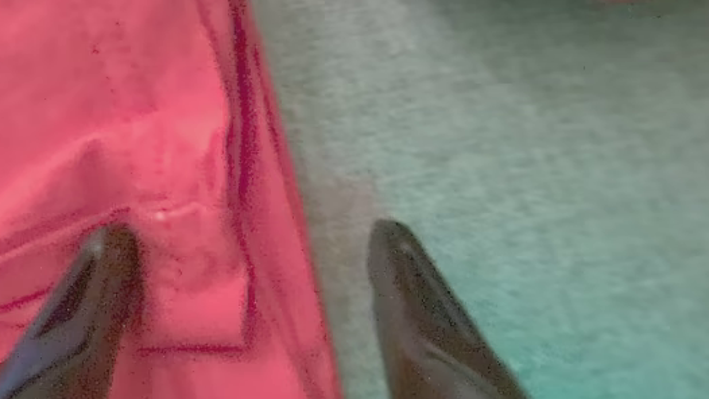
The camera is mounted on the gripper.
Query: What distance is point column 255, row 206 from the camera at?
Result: 10 centimeters
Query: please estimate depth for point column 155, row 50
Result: 10 centimeters
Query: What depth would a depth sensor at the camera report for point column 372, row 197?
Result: 10 centimeters
